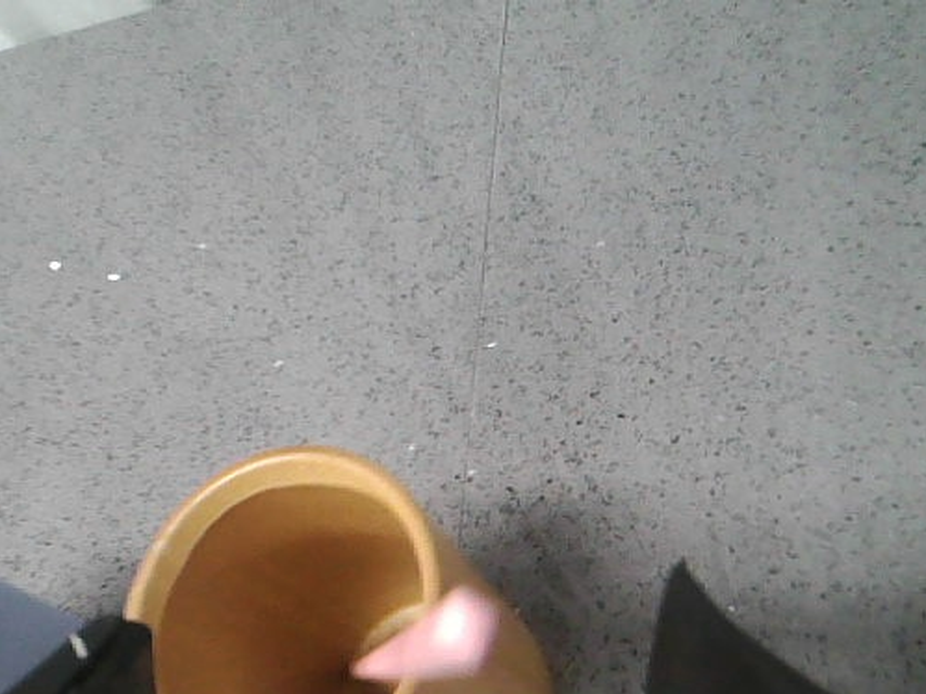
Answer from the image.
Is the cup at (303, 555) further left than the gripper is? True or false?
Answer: true
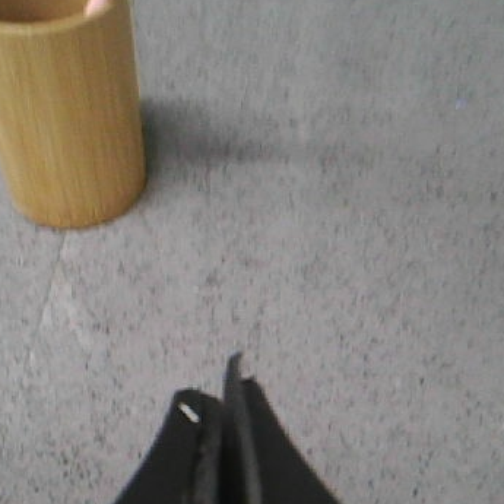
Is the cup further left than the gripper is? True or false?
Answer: true
